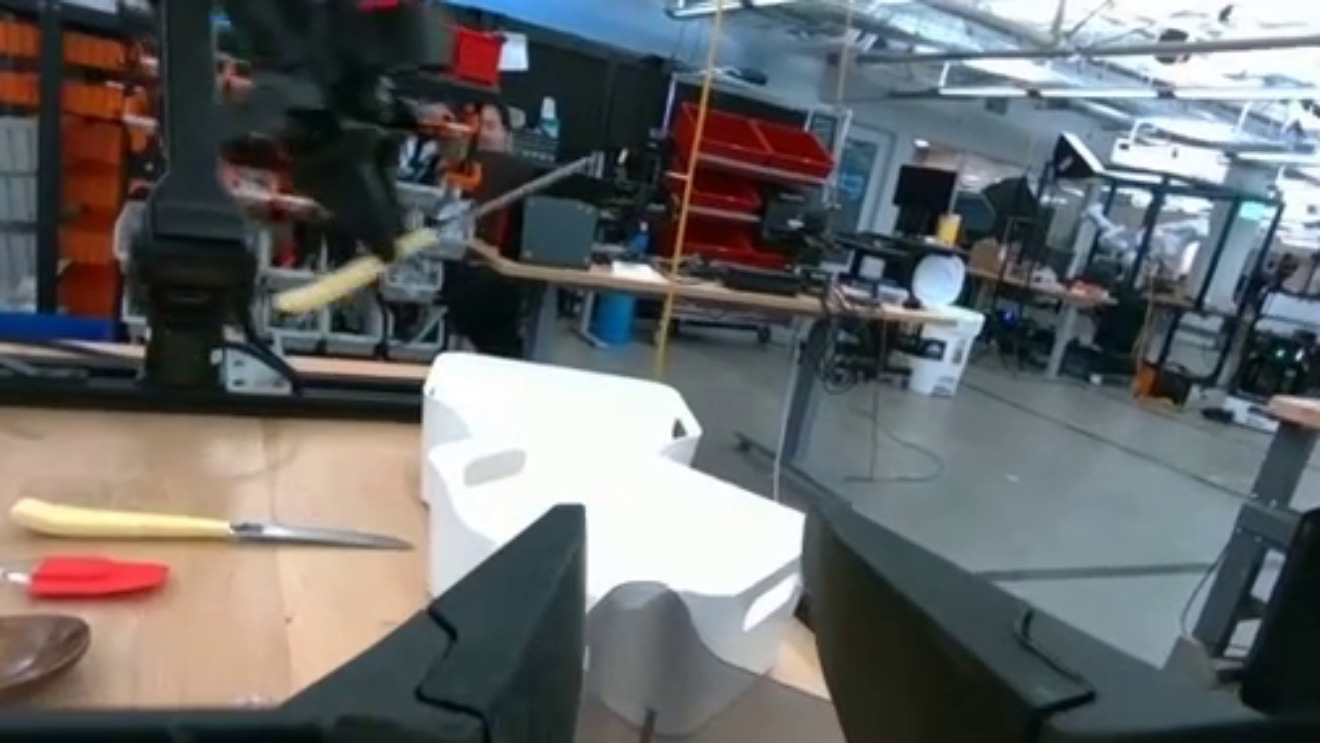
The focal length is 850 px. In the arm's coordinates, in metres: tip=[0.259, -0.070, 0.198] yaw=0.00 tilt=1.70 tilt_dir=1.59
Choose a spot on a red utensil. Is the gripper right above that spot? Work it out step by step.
Red utensil: pixel (58, 579)
Where the gripper would land: below the picture
Error right in the picture ≈ -0.255 m
Error up in the picture ≈ 0.280 m
Picture right, in the arm's axes = (cos(yaw), sin(yaw)) = (cos(0.00), sin(0.00)) = (1.000, 0.000)
Picture up, in the arm's axes = (-sin(yaw), cos(yaw)) = (0.000, 1.000)
Move = error right * picture right + error up * picture up = -0.255 * (1.000, 0.000) + 0.280 * (0.000, 1.000) = (-0.255, 0.280) m
New position = tip + move = (0.259, -0.070) + (-0.255, 0.280) = (0.004, 0.210) m
Distance to move = sqrt((-0.255)^2 + 0.280^2) = 0.379 m
Lined up (within 0.02 m)? 0.379 >= 0.02, so no
